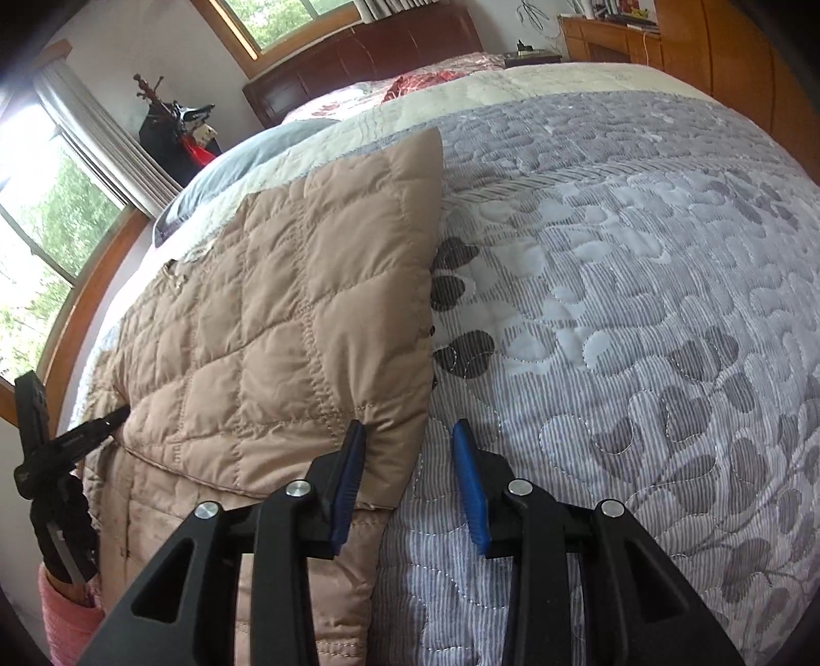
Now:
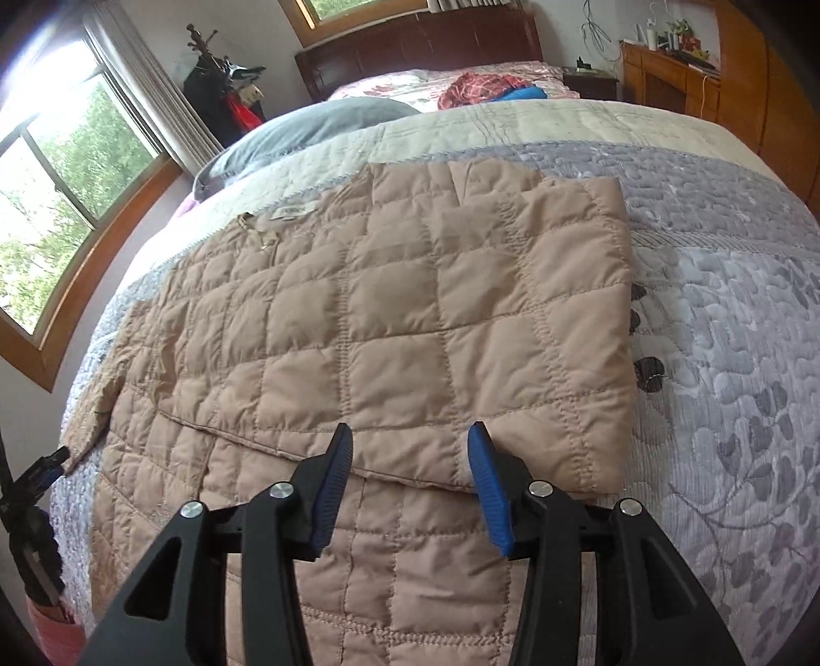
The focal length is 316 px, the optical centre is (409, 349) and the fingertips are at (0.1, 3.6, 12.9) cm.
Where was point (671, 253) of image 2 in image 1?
[529, 197]
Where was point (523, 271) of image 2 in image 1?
[299, 266]
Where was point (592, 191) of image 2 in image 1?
[391, 156]
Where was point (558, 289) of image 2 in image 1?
[323, 287]
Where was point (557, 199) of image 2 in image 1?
[347, 176]
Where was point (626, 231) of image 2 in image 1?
[428, 191]
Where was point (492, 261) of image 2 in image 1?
[272, 264]
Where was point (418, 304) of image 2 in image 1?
[229, 326]
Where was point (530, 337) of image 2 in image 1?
[296, 348]
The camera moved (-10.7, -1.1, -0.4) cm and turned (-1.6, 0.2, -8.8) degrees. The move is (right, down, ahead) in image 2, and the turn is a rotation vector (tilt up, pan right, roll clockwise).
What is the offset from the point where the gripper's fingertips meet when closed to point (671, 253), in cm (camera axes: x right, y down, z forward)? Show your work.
In image 1: (529, 197)
Lens distortion: too large to triangulate
Depth by eye ≈ 16.0 cm
Right of the camera ≈ 18.8 cm
Down from the camera ≈ -6.9 cm
From the fingertips = (right, down, depth) - fingertips = (18.8, -6.9, 16.0) - (0.1, 3.6, 12.9) = (18.7, -10.5, 3.1) cm
Between the fingers? no
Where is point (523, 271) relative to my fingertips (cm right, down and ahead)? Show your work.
In image 1: (299, 266)
Lens distortion: small
With the camera's turn undone = (299, 266) rotated by (1.6, -0.2, 8.8) degrees = (312, 240)
Disparity in x = 312 - 523 = -211 px
Pixels from centre = 312 - 409 = -97 px
Depth = (focal length · move right - pixels from centre · move ahead) / disparity = (316 · (-10.7) - (-97) · (-0.4)) / (-211) = (-3381.2 - 38.8) / (-211) = -3420 / (-211) = 16.2 cm
Right of the camera ≈ 6.3 cm
Down from the camera ≈ -4.3 cm
From the fingertips = (right, down, depth) - fingertips = (6.3, -4.3, 16.2) - (0.1, 3.6, 12.9) = (6.2, -7.9, 3.3) cm
Between the fingers? no
